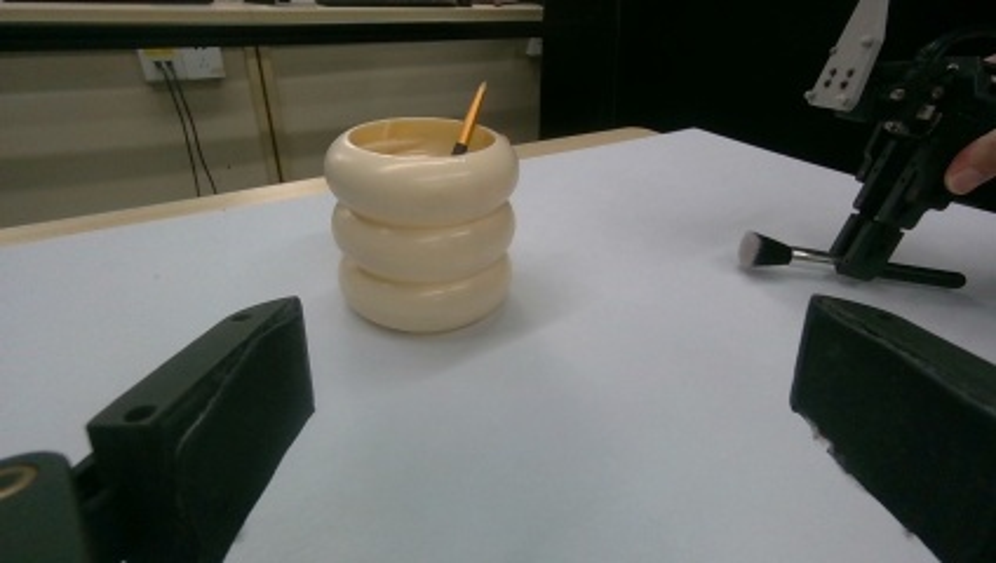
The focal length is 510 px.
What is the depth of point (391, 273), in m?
0.260
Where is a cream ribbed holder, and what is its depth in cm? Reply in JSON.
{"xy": [424, 216], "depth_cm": 24.3}
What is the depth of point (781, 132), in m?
1.109
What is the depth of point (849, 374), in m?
0.079
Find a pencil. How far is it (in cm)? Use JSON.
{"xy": [470, 111], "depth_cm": 29.0}
